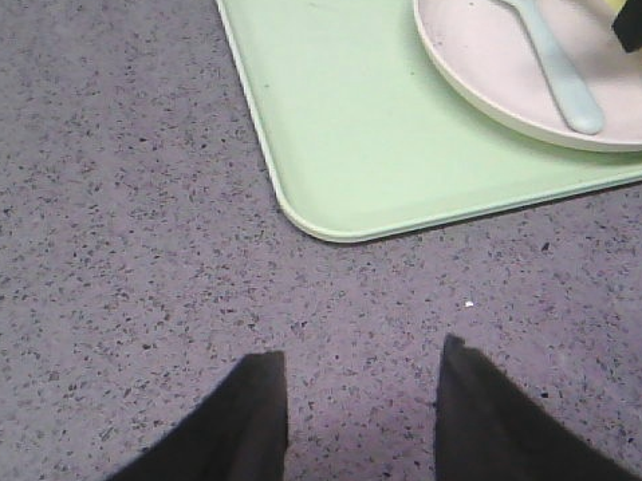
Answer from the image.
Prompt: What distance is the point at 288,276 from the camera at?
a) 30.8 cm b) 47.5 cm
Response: a) 30.8 cm

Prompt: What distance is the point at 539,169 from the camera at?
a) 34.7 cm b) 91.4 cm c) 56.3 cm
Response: a) 34.7 cm

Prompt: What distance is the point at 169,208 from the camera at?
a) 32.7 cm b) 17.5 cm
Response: a) 32.7 cm

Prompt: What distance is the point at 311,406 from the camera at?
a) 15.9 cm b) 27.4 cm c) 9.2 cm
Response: b) 27.4 cm

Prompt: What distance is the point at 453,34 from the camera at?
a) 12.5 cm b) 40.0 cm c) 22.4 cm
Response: b) 40.0 cm

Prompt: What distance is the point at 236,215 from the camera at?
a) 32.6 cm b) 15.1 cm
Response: a) 32.6 cm

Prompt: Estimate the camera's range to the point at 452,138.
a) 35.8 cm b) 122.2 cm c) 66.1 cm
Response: a) 35.8 cm

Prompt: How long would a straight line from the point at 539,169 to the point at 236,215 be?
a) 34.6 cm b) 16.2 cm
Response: b) 16.2 cm

